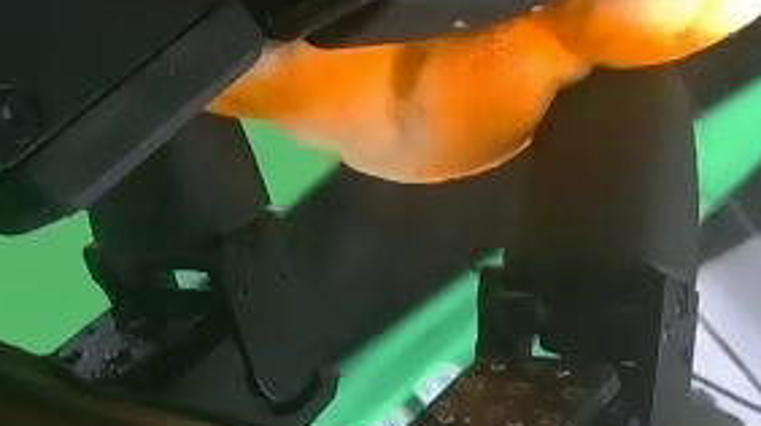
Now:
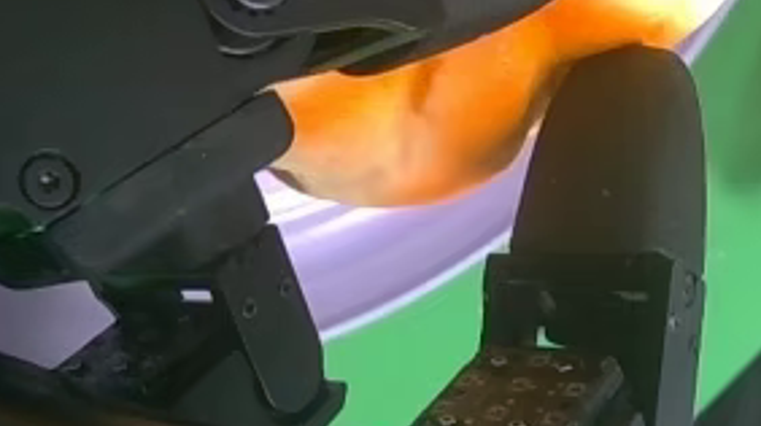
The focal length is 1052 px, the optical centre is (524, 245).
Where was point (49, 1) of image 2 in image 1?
on the gripper
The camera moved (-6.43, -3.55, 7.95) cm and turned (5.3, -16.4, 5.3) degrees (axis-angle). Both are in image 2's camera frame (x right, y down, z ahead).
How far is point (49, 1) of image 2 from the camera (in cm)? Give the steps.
In image 1: it moves with the camera, so can't triangulate
Depth ≈ 6.9 cm
